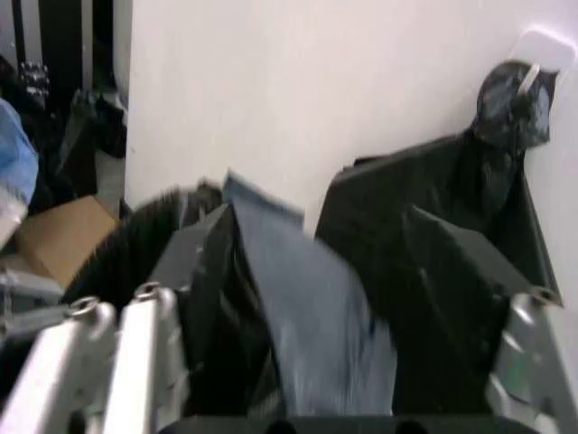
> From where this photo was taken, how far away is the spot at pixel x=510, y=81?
approximately 0.288 m
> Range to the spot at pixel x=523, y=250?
approximately 0.297 m
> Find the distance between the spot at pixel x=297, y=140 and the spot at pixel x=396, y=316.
approximately 0.252 m
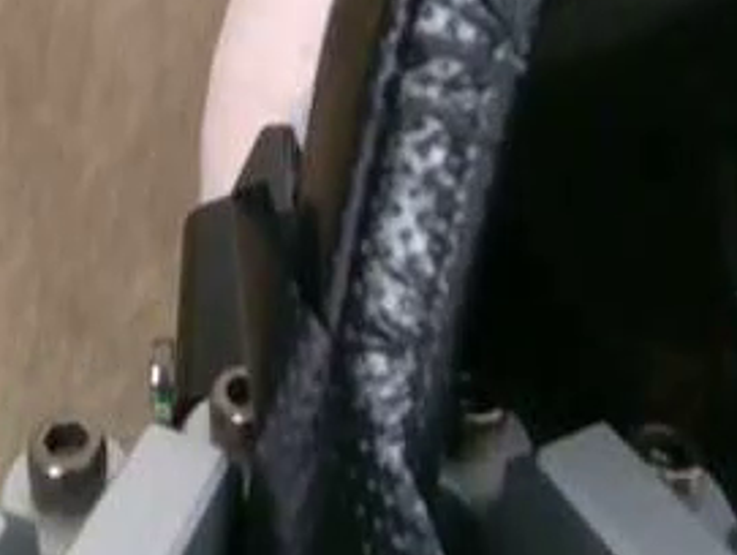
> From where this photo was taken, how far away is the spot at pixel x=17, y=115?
approximately 0.363 m
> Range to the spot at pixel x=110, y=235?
approximately 0.395 m
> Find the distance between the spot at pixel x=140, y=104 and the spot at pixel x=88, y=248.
approximately 0.057 m
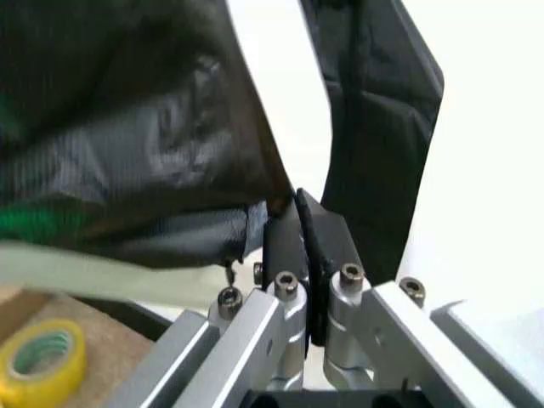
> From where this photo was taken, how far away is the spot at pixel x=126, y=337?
approximately 0.578 m
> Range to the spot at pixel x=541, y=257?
approximately 0.335 m
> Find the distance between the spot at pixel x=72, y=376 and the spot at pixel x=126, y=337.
approximately 0.110 m
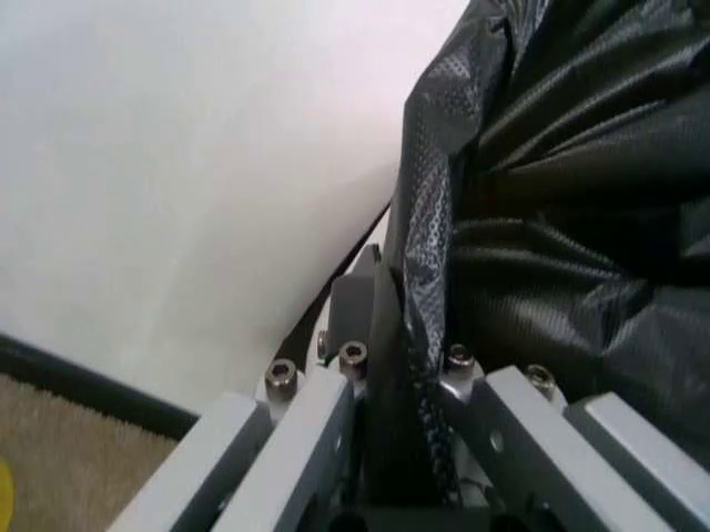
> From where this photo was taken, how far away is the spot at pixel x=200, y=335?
approximately 0.420 m
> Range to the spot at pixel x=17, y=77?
approximately 0.257 m
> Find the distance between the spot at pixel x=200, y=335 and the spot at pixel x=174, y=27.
approximately 0.256 m
